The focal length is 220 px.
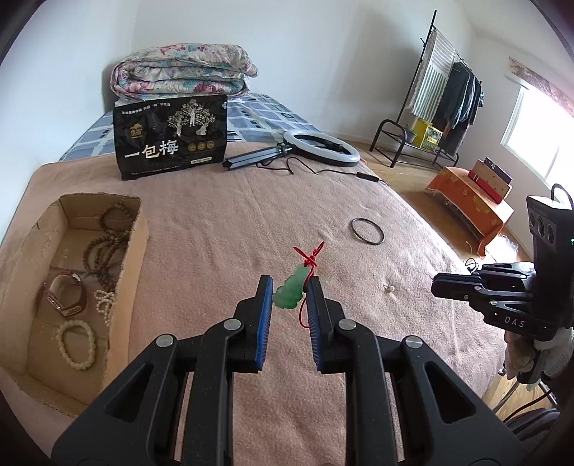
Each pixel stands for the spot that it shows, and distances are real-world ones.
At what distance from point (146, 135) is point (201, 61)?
29.13 inches

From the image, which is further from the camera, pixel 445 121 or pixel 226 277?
pixel 445 121

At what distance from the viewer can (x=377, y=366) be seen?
55 mm

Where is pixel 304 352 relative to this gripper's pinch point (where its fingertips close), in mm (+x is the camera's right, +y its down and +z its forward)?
(18, 100, 78)

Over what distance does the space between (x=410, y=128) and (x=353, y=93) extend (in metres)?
0.699

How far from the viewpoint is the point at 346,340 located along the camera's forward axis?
7.1 centimetres

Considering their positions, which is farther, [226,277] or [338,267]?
[338,267]

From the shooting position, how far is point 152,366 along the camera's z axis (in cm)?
5.2

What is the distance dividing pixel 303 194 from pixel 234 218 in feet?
0.533

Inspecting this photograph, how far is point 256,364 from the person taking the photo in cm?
6.5

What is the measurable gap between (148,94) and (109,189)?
2.525 feet

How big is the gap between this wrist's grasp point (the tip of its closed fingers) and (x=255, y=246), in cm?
18.4

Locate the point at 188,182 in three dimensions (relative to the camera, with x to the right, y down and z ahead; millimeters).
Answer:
(-189, -83, 385)

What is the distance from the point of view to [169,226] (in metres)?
0.296

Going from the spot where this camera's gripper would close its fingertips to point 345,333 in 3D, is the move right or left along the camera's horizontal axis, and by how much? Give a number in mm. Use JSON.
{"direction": "right", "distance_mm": 22}

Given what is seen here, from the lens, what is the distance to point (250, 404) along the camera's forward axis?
15.5 centimetres

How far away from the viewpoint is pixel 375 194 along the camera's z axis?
0.524m

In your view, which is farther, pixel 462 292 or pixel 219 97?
pixel 219 97

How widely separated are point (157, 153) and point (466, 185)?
71.46 inches

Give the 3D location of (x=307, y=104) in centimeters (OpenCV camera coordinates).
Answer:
(17.0, -102.0, 166.2)

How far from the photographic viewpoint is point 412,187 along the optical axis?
158.0cm

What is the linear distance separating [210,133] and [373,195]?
40.6 cm

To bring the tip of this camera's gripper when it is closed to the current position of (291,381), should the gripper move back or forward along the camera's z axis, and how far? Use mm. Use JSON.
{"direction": "forward", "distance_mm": 51}

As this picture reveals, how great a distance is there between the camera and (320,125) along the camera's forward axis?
1.849 metres

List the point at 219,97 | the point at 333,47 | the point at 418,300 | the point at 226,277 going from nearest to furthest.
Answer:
1. the point at 226,277
2. the point at 418,300
3. the point at 219,97
4. the point at 333,47

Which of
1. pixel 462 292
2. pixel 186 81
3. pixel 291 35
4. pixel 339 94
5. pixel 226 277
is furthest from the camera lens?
pixel 339 94

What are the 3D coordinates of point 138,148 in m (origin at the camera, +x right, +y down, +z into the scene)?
(-0.279, -0.145, 0.328)
